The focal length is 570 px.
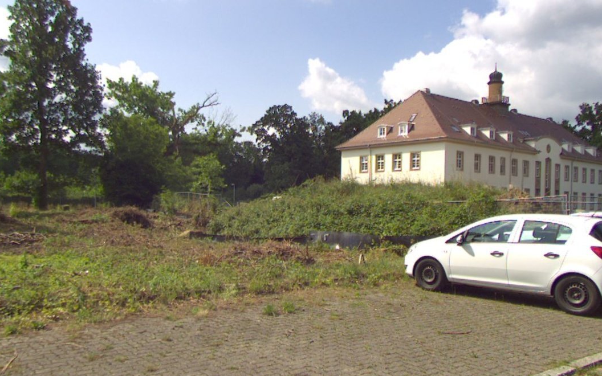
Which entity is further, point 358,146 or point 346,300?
point 358,146

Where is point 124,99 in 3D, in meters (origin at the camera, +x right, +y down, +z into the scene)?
(-24.27, -11.63, 75.98)

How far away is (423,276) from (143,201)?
50.3 m

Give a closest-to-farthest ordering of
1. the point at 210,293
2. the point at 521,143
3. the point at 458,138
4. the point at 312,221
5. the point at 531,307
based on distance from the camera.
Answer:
1. the point at 210,293
2. the point at 531,307
3. the point at 312,221
4. the point at 458,138
5. the point at 521,143

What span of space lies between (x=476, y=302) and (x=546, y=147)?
79.5 metres

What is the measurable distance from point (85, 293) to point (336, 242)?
15010 mm

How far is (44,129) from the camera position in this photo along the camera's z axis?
52577 mm

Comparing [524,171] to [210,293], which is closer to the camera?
[210,293]

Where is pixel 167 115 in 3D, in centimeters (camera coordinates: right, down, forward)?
(-1718, -889, 7148)

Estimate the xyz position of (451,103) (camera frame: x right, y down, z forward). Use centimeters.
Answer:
(1979, -1065, 7809)

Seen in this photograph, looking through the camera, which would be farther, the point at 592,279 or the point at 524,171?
the point at 524,171

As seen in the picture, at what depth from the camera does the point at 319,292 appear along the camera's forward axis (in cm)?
969

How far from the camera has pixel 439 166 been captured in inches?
2644

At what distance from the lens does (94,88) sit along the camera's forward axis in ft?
176

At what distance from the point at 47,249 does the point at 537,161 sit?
74505 millimetres

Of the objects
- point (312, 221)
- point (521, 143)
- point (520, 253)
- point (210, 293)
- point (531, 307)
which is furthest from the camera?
point (521, 143)

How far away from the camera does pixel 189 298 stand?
8482 mm

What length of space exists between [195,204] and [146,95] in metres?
34.9

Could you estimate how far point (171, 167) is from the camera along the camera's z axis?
58280mm

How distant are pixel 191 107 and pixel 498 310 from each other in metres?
71.6

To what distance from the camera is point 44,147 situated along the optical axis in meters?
51.8

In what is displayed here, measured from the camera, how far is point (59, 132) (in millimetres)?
56724

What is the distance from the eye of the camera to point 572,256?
913cm
